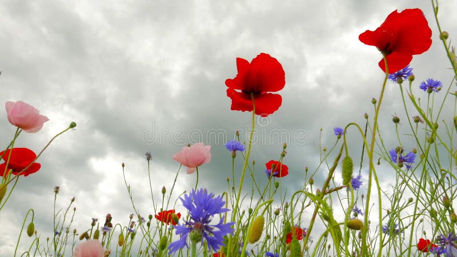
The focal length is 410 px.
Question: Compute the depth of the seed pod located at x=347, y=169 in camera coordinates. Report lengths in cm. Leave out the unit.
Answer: 31.2

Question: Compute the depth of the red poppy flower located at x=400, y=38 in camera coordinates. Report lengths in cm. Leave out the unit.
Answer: 35.9

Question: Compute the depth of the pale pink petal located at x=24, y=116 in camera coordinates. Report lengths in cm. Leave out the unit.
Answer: 43.6

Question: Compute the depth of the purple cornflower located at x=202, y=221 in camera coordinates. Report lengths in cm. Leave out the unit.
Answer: 28.0

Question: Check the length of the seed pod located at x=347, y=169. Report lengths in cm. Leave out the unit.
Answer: 2.2

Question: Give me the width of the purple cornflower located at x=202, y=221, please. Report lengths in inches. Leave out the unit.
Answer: 1.7

